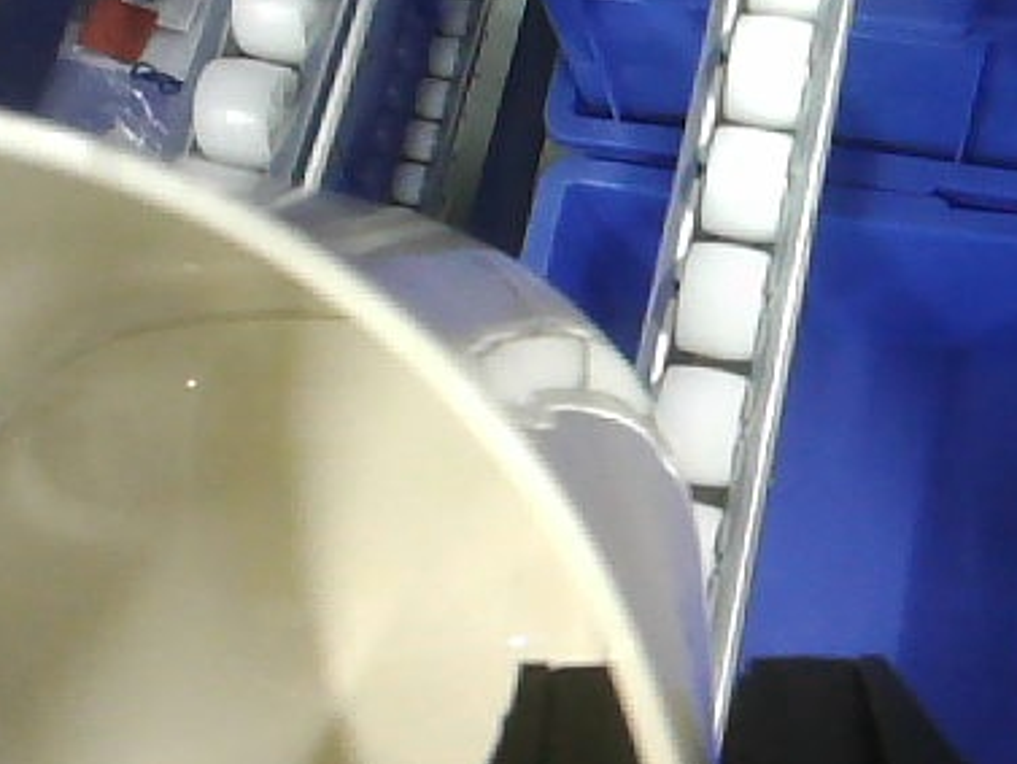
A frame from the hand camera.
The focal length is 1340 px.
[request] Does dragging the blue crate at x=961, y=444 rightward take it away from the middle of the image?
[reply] Yes
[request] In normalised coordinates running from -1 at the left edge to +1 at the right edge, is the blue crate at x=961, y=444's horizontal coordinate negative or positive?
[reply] Positive
